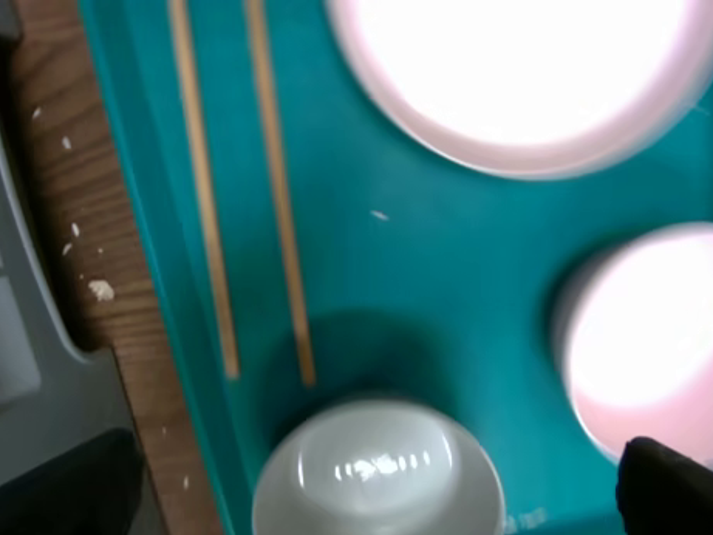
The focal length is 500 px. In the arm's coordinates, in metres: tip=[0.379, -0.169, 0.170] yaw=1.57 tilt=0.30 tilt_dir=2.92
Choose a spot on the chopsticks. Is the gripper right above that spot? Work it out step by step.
Chopsticks: at (276, 184)
Where the gripper would land: (358, 290)
Gap right in the picture ~ -0.041 m
Gap up in the picture ~ 0.053 m
Picture right, in the arm's axes = (cos(yaw), sin(yaw)) = (cos(1.57), sin(1.57)) = (0.001, 1.000)
Picture up, in the arm's axes = (-sin(yaw), cos(yaw)) = (-1.000, 0.001)
Move = gap right * picture right + gap up * picture up = -0.041 * (0.001, 1.000) + 0.053 * (-1.000, 0.001) = (-0.053, -0.041) m
Target = tip + move = (0.379, -0.169) + (-0.053, -0.041) = (0.326, -0.210) m
Distance to move = sqrt((-0.053)**2 + (-0.041)**2) = 0.067 m
Lined up (within 0.02 m)? 0.067 >= 0.02, so no
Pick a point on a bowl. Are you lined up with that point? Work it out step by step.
Bowl: at (379, 487)
Where the gripper would land: (358, 290)
Gap right in the picture ~ 0.012 m
Gap up in the picture ~ -0.114 m
Picture right, in the arm's axes = (cos(yaw), sin(yaw)) = (cos(1.57), sin(1.57)) = (0.001, 1.000)
Picture up, in the arm's axes = (-sin(yaw), cos(yaw)) = (-1.000, 0.001)
Move = gap right * picture right + gap up * picture up = 0.012 * (0.001, 1.000) + (-0.114) * (-1.000, 0.001) = (0.114, 0.012) m
Target = tip + move = (0.379, -0.169) + (0.114, 0.012) = (0.493, -0.157) m
Distance to move = sqrt(0.114**2 + 0.012**2) = 0.115 m
Lined up (within 0.02 m)? 0.115 >= 0.02, so no
